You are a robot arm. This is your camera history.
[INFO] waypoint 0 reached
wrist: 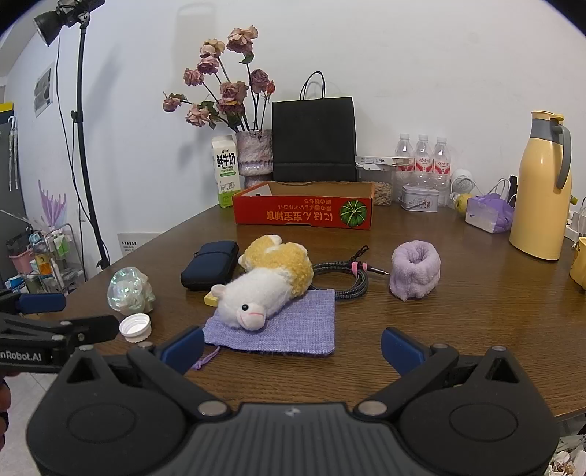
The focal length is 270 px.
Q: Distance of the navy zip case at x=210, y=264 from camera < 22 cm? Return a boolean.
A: false
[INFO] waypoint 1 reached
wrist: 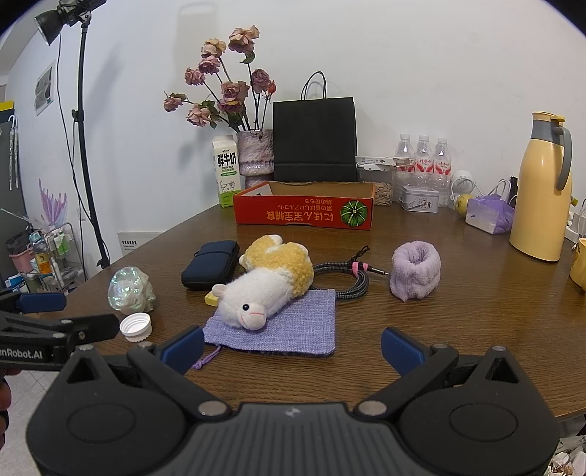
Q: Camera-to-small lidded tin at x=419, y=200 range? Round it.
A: 70 cm
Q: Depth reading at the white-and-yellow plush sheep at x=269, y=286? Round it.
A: 28 cm
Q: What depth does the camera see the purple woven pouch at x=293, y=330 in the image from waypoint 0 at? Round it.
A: 27 cm
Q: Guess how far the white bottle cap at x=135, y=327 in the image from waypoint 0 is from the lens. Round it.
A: 28 cm
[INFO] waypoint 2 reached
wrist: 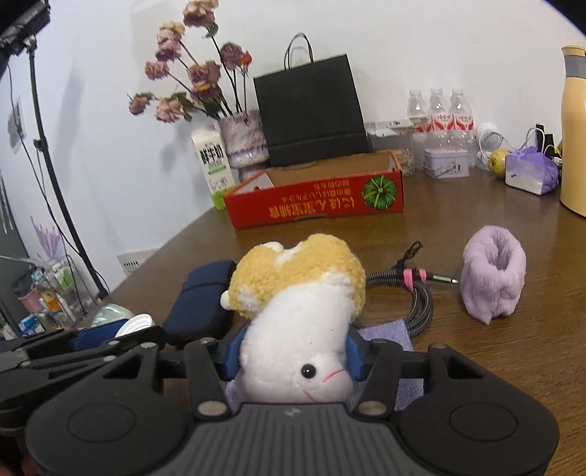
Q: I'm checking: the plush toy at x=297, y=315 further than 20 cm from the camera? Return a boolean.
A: false
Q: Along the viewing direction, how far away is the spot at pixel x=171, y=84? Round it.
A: 71 cm
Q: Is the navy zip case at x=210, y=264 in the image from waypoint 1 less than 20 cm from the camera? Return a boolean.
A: false
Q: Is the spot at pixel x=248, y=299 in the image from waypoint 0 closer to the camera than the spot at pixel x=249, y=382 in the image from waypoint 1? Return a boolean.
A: false
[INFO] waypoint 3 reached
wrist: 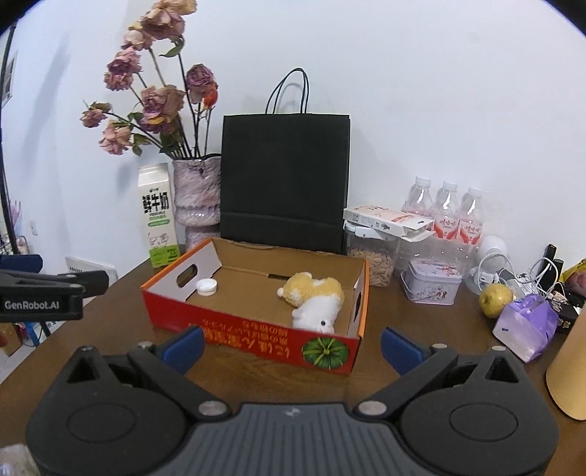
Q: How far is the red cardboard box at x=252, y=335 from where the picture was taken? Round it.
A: 34 cm
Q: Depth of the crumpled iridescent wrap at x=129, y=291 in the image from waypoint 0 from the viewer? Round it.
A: 29 cm
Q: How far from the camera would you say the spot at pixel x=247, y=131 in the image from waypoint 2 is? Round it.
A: 64 cm
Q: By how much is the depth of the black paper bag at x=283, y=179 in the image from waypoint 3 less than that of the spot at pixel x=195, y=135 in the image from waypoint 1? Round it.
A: 45 cm
